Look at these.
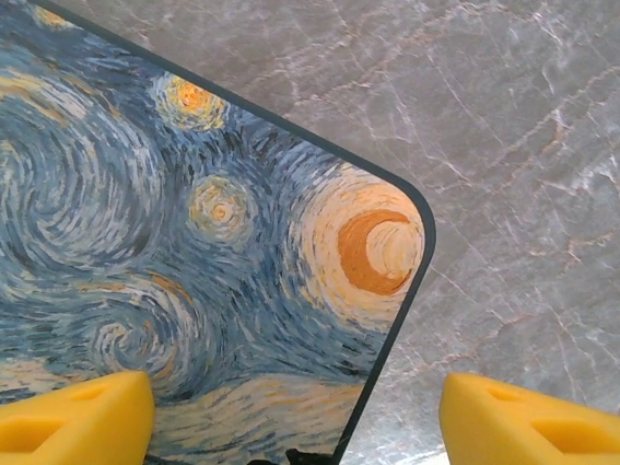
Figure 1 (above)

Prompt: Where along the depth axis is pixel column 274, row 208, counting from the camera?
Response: approximately 0.097 meters

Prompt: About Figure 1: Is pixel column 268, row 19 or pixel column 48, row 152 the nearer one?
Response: pixel column 48, row 152

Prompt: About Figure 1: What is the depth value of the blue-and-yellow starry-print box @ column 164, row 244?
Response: approximately 0.093 meters

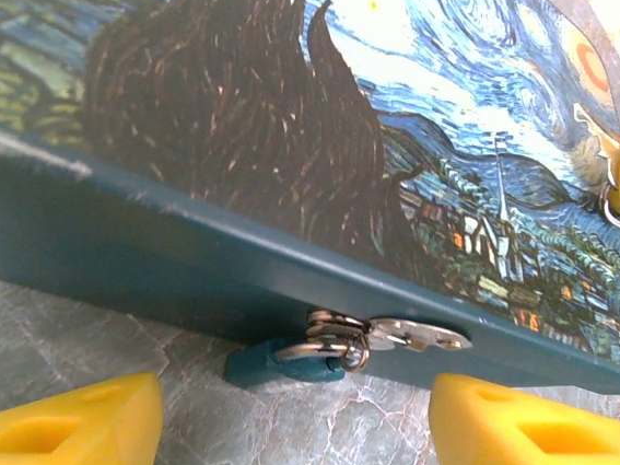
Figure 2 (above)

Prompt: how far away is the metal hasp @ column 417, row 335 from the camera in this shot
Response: approximately 0.082 meters

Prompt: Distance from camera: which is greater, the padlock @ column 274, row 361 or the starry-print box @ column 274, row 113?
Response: the padlock

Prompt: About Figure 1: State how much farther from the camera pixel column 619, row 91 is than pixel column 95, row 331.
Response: approximately 0.107 meters

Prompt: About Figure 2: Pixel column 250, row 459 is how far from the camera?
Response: approximately 0.120 meters

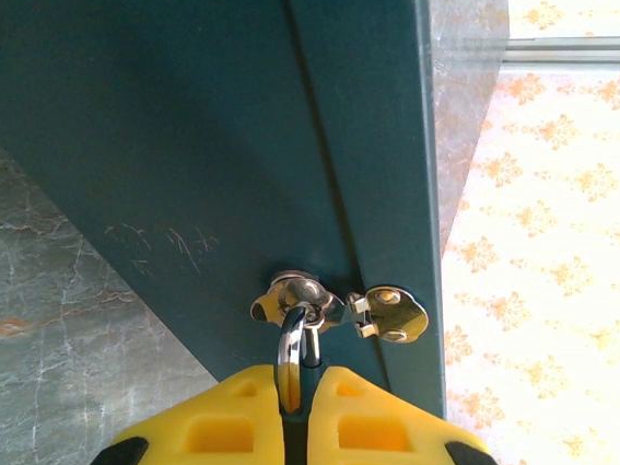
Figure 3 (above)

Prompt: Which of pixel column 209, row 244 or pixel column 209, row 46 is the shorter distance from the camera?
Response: pixel column 209, row 46

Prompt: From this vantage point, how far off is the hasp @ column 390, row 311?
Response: approximately 0.093 meters

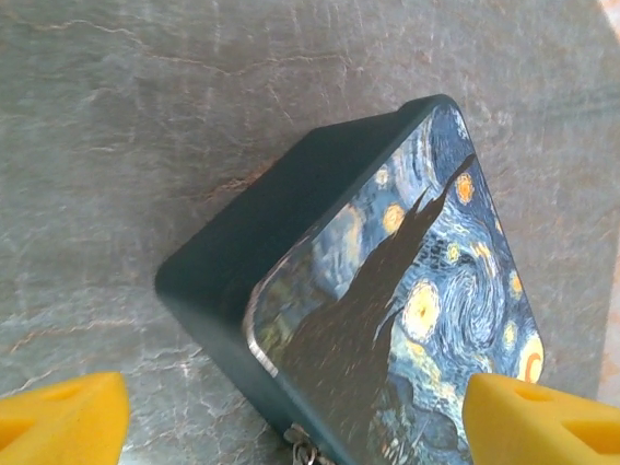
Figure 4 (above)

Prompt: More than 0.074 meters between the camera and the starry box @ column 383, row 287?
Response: yes

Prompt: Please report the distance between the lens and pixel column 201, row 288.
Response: approximately 0.135 meters

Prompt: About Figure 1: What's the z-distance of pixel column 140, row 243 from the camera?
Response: approximately 0.092 meters

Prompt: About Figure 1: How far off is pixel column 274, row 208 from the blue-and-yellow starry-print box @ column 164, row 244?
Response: approximately 0.025 meters

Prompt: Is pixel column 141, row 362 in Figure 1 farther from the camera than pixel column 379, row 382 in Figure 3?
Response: no

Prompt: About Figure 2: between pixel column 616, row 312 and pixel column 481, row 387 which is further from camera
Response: pixel column 616, row 312

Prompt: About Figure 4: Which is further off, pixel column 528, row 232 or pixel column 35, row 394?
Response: pixel column 528, row 232

